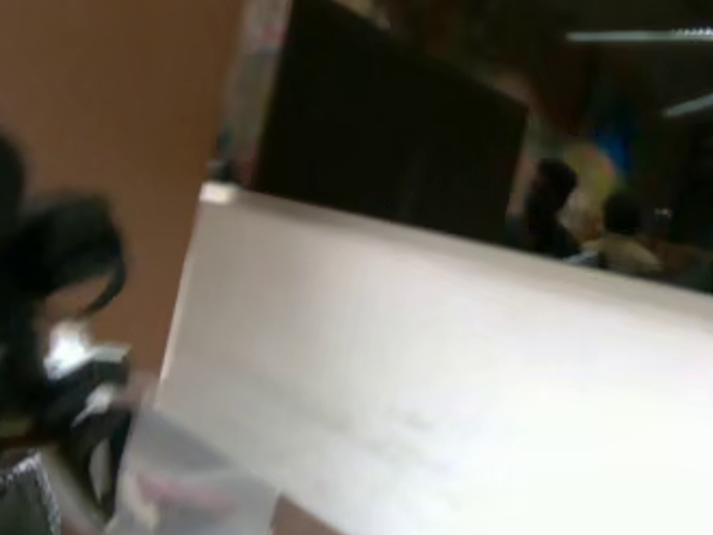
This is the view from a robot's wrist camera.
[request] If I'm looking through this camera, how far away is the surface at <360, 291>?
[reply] about 35.4 in
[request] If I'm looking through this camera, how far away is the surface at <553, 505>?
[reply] about 27.5 in
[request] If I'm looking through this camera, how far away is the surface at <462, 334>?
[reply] about 31.1 in
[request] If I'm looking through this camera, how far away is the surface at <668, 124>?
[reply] about 145.3 in
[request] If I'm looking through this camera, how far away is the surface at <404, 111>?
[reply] about 54.4 in
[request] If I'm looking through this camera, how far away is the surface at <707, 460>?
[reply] about 23.9 in
